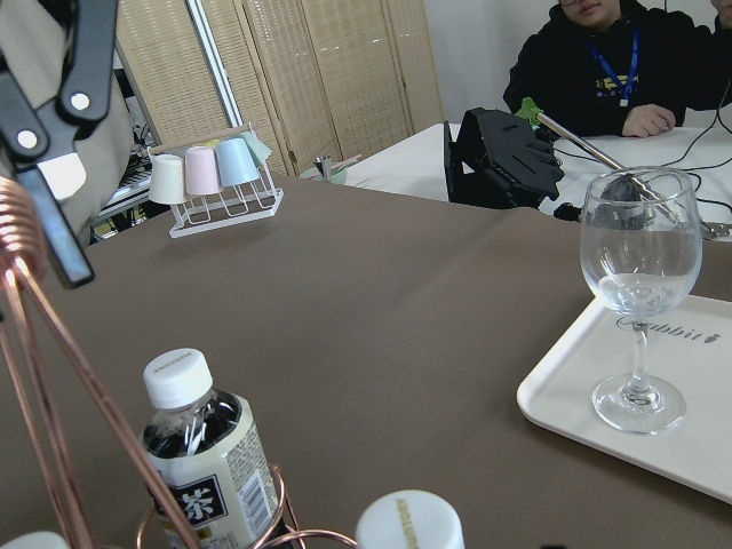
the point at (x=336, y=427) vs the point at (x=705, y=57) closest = point at (x=336, y=427)
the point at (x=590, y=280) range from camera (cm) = 37.3
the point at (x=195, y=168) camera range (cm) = 102.8
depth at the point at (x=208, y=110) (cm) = 181.3
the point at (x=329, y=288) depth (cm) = 74.5
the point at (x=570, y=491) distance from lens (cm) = 38.7
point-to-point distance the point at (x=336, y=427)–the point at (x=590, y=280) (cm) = 26.9
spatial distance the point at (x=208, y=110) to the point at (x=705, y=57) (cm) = 150.9
